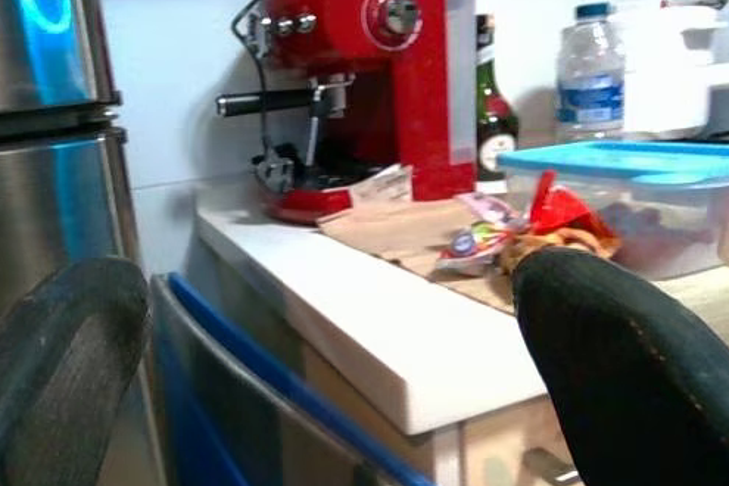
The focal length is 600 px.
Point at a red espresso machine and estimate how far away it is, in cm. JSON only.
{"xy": [379, 41], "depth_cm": 63.6}
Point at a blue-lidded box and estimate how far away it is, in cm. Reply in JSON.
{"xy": [660, 193], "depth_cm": 38.9}
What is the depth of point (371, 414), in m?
0.374
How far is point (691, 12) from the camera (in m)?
0.721
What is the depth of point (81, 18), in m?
0.223
